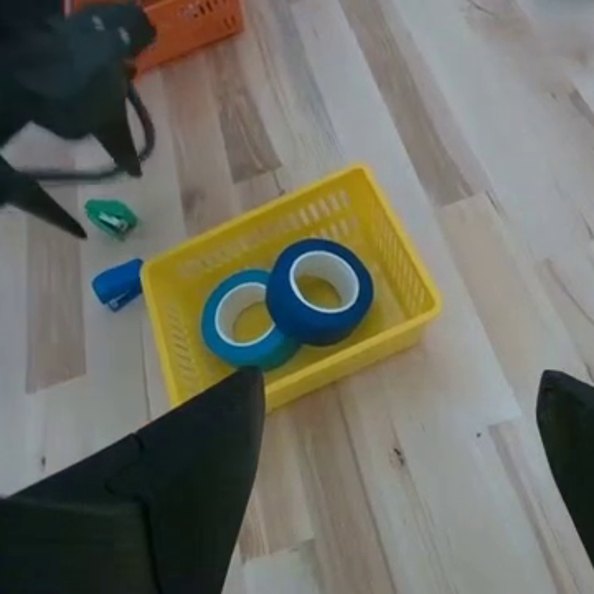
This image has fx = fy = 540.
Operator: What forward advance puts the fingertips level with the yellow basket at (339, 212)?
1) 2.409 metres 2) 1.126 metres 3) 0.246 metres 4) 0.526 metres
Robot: 3)
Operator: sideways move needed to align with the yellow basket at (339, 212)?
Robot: Left by 0.019 metres
